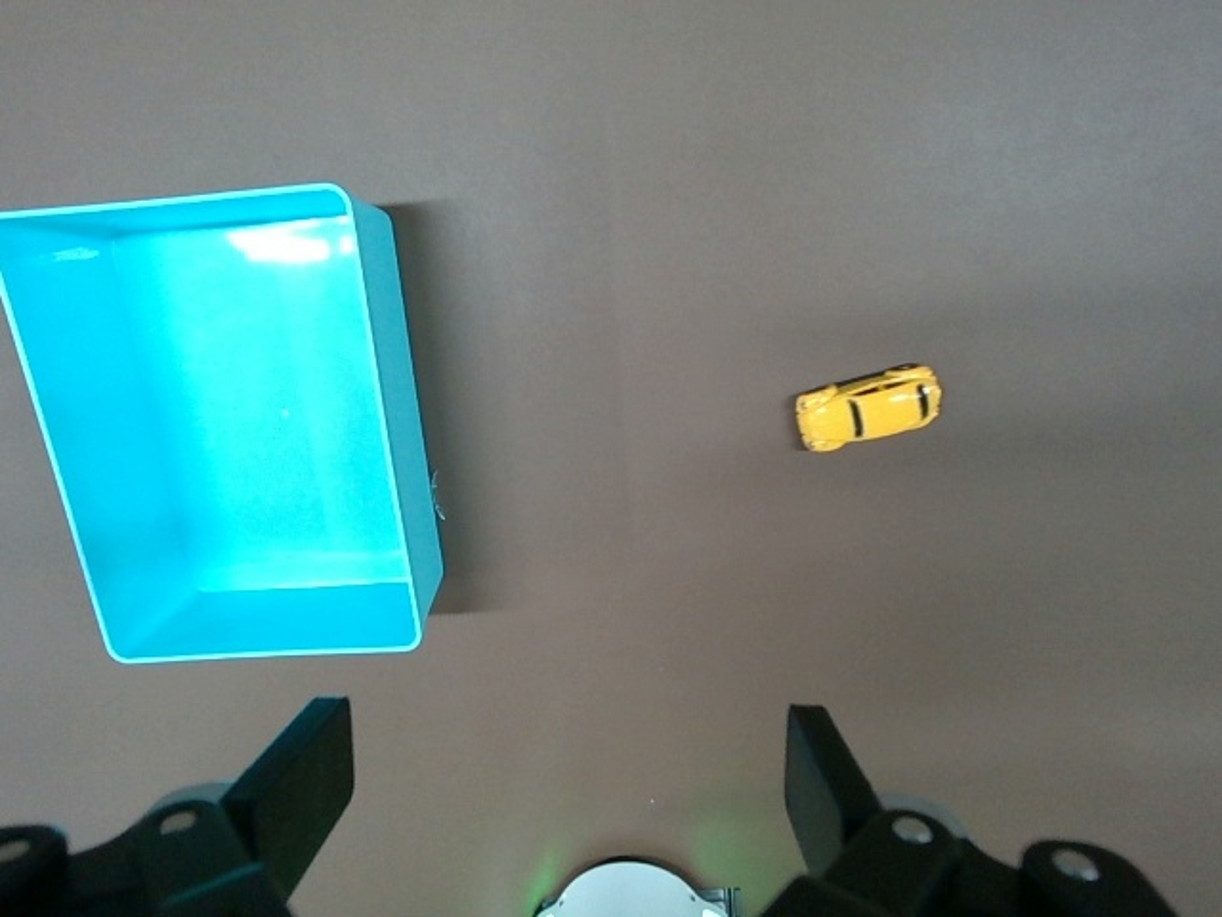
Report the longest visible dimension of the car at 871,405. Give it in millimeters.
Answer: I'd guess 108 millimeters.
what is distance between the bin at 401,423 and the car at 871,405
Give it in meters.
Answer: I'd say 0.343 meters.
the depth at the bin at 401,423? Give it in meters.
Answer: Around 0.540 meters.
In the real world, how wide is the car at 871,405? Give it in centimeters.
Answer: Probably around 4.8 centimeters.
